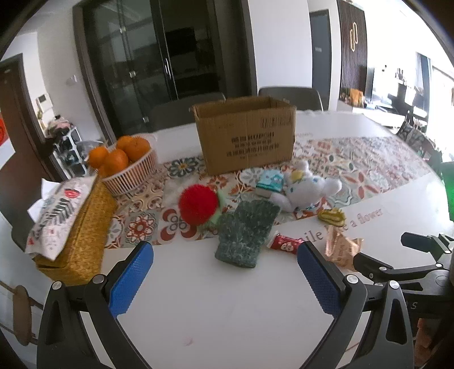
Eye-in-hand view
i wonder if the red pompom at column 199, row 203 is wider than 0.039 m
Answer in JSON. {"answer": true}
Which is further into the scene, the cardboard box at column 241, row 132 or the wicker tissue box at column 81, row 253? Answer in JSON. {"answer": "cardboard box"}
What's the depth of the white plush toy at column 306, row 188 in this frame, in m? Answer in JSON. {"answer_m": 0.304}
